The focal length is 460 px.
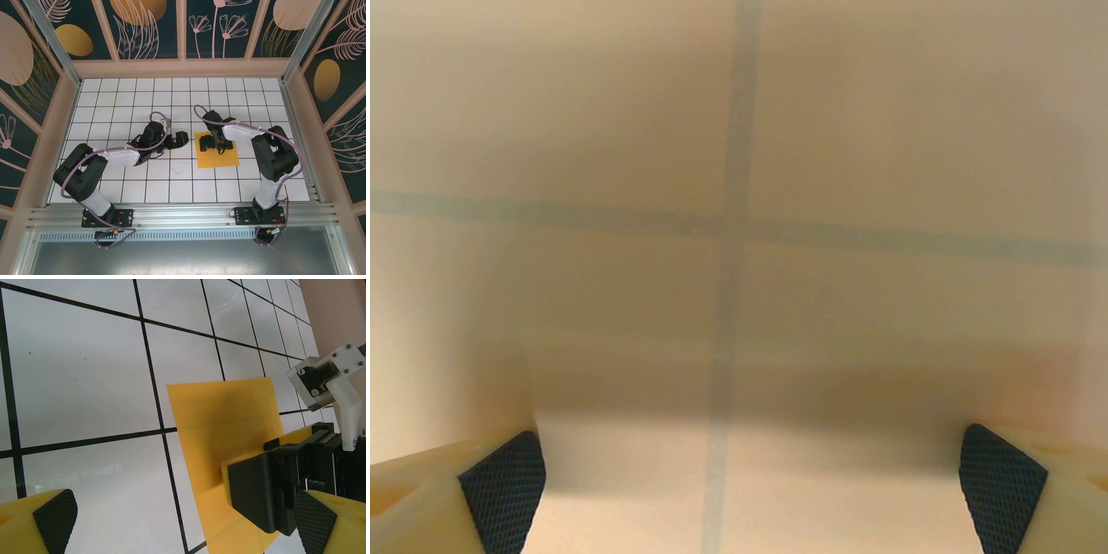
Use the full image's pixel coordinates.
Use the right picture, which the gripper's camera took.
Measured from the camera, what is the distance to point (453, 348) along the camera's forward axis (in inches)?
3.43

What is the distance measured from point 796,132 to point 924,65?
2.3cm

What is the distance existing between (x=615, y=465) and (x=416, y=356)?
0.045 metres

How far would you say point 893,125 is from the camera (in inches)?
2.96

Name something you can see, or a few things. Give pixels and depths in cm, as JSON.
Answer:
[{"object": "paper", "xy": [739, 289], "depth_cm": 8.3}]

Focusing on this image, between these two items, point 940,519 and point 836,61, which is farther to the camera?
point 940,519

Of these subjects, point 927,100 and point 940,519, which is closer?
point 927,100

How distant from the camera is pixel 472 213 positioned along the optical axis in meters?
0.080

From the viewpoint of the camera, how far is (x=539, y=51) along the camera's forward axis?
73 mm

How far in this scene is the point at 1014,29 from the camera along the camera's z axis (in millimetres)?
71

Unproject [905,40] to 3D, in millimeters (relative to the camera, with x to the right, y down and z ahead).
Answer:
(27, -38, 72)

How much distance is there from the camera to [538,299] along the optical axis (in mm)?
84

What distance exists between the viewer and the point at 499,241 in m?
0.081

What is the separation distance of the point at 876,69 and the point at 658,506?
94 mm

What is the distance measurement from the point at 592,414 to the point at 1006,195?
8.7 centimetres

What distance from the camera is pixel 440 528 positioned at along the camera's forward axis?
0.213 feet

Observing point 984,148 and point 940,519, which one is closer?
point 984,148

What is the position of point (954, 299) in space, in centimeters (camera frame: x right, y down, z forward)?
(4.0, 0.3, 8.3)
